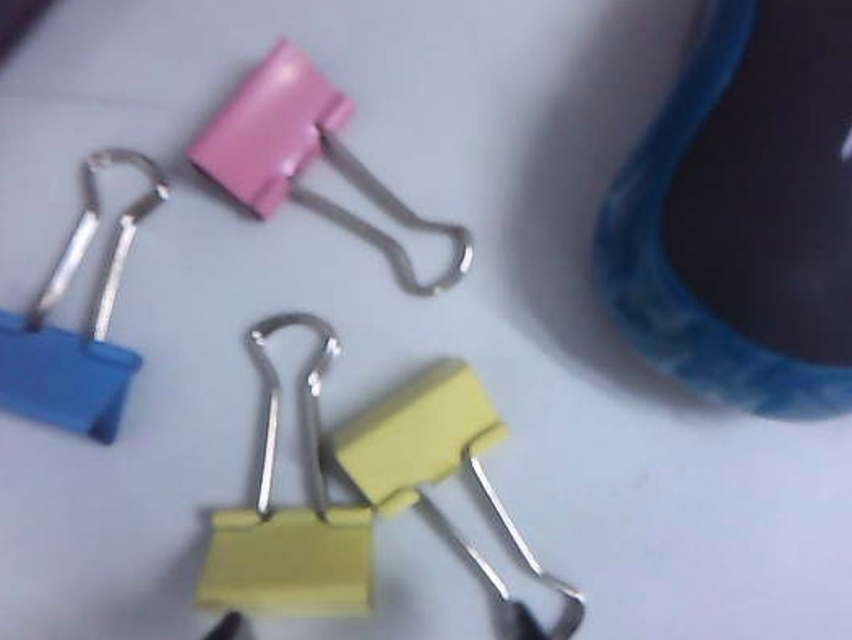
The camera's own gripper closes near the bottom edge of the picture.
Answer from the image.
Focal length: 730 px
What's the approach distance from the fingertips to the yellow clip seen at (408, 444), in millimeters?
Approx. 31 mm
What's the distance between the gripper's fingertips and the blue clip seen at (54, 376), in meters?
Approx. 0.066 m
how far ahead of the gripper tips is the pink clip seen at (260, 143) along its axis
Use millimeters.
Approx. 58 mm
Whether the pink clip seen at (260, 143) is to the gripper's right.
No
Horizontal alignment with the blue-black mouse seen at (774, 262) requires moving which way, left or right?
Right
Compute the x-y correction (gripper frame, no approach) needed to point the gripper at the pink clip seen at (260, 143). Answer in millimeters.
Left by 23 mm; up by 47 mm
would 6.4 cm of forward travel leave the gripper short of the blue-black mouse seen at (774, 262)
No
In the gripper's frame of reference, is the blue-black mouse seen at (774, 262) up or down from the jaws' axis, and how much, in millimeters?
Up by 39 mm
